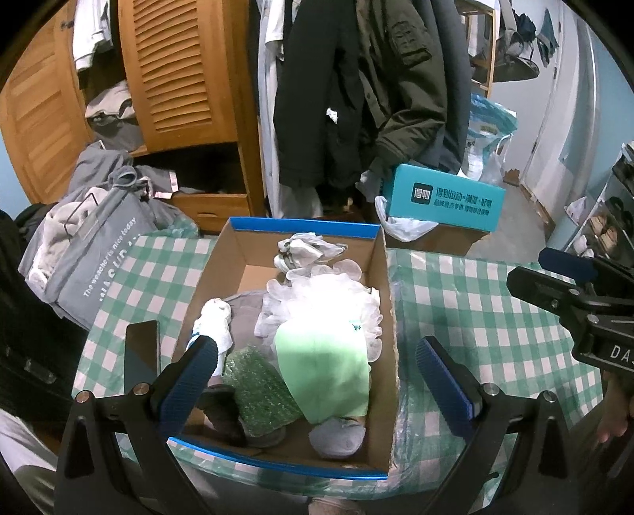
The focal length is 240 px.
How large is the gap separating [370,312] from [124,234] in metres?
0.556

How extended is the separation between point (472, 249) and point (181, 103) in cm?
126.3

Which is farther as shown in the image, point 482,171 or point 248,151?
point 248,151

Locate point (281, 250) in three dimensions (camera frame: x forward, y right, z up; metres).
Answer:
(0.306, -0.043, 0.021)

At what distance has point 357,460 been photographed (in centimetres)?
22.4

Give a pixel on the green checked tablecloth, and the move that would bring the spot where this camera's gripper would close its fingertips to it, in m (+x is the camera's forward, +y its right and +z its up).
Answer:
(476, 317), offset (0.228, 0.286, -0.055)

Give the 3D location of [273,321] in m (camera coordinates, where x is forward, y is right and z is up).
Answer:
(0.255, -0.046, -0.058)

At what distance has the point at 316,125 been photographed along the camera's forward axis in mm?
506

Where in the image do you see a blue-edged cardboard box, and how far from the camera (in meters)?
(386, 317), 0.254 meters

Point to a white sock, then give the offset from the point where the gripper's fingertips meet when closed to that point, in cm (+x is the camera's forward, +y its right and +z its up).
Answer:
(216, 321), offset (12.9, -11.4, -2.8)

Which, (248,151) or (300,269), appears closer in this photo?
(300,269)

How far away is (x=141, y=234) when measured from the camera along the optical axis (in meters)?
0.489

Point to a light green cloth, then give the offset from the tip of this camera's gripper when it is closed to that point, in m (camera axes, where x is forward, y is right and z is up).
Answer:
(325,372), offset (0.088, 0.010, -0.067)

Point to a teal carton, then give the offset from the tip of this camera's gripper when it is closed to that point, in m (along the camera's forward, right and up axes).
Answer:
(448, 198), offset (0.399, 0.334, 0.207)

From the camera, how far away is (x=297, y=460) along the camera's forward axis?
20.3 centimetres

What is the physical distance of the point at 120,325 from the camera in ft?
1.103

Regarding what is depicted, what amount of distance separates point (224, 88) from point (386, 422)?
0.766m

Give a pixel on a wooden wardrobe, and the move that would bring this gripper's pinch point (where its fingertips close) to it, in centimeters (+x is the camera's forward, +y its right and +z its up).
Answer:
(178,79), offset (32.5, -39.2, 57.2)

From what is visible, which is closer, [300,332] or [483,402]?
[483,402]

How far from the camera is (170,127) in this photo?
0.585m

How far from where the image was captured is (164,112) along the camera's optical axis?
539mm

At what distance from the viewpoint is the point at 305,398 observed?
0.717 feet

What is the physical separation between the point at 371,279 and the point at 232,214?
2.208 ft
